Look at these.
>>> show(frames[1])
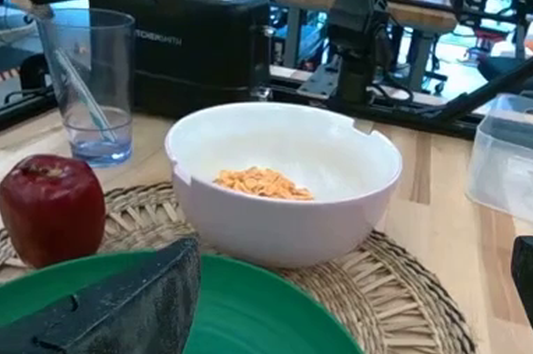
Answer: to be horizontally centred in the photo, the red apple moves right.
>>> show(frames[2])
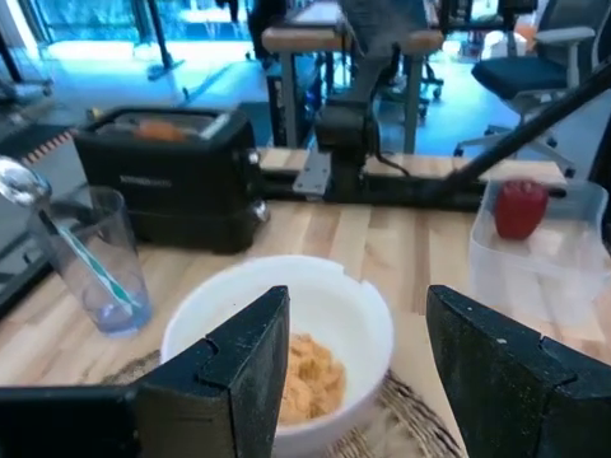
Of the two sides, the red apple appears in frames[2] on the right.
